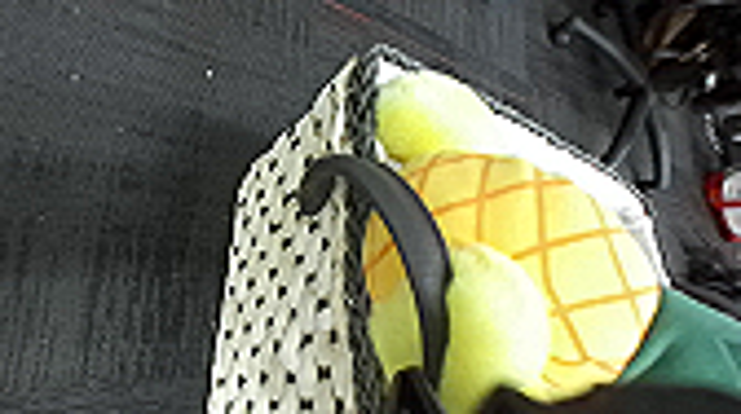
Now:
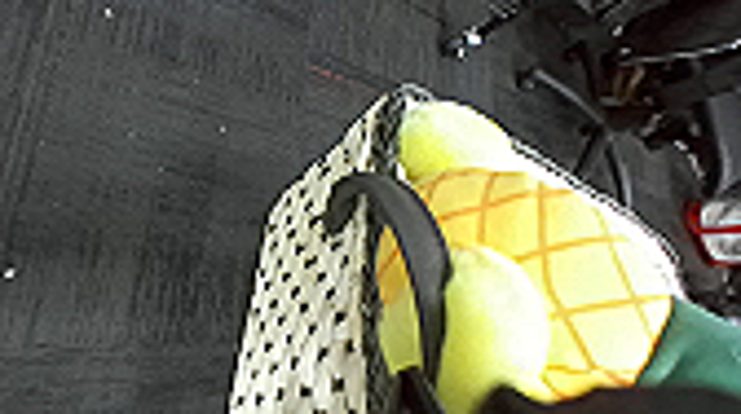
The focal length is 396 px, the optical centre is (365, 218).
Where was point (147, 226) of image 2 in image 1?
[105, 212]
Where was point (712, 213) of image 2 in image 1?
[734, 186]
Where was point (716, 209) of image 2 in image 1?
[737, 181]
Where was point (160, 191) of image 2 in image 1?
[122, 161]
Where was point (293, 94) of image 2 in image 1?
[300, 32]
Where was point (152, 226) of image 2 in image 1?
[111, 212]
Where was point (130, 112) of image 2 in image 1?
[70, 43]
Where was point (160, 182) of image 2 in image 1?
[122, 148]
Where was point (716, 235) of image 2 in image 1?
[737, 209]
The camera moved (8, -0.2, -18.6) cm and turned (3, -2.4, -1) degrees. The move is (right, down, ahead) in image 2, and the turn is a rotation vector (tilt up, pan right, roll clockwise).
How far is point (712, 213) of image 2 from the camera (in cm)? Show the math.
In image 1: (734, 186)
Lens distortion: small
With the camera's turn undone = (734, 186) rotated by (-3, 2.4, 1) degrees = (766, 213)
Disparity in x = 766 − 712 = 54 px
Pixels from centre = 766 − 365 = 401 px
Depth = (focal length × move right − pixels from centre × move ahead) ÷ disparity = (396 × 8 − 401 × (-18.6)) ÷ 54 = (3168 − (-7458.6)) ÷ 54 = 10626.6 ÷ 54 = 196.8 cm
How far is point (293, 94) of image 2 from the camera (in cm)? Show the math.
In image 1: (300, 32)
Lens distortion: small
With the camera's turn undone = (300, 32) rotated by (-3, 2.4, 1) degrees = (321, 57)
Disparity in y = 57 − 94 = -37 px
Pixels from centre = 57 − 218 = -161 px
Depth = (focal length × move down − pixels from centre × move ahead) ÷ disparity = (396 × (-0.2) − (-161) × (-18.6)) ÷ (-37) = (-79.2 − 2994.6) ÷ (-37) = -3073.8 ÷ (-37) = 83.1 cm
